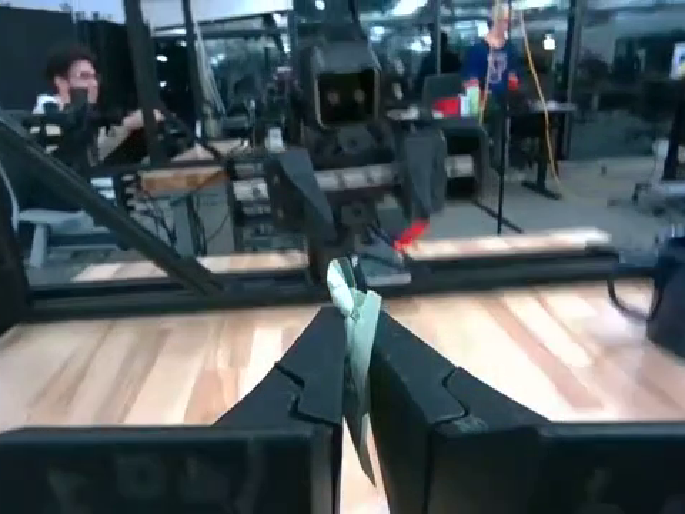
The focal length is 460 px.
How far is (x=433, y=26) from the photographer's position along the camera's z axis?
3.622 metres

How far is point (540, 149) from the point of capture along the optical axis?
3.739 meters

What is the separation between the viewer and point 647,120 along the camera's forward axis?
397.8cm

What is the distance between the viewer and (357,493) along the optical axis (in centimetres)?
27.3

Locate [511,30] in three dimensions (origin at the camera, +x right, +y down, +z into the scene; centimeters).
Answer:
(130.1, -174.5, 362.0)

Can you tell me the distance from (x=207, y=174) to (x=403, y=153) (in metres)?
1.155

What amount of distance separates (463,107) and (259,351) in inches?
129.29

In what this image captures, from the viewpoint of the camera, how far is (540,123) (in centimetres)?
362.6

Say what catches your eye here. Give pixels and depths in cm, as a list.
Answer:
- pale green Stevia packet (358,317): 10.1 cm

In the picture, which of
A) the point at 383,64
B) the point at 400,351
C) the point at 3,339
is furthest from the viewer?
the point at 3,339

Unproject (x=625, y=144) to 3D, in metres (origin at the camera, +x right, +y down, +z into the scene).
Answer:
(2.406, -0.955, 4.045)

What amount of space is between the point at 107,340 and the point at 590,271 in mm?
520

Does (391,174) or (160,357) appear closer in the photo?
(391,174)

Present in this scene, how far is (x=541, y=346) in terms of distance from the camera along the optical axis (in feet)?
1.358

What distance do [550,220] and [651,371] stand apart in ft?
9.834

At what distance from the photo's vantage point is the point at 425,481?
0.065 metres

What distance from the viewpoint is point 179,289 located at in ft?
1.695
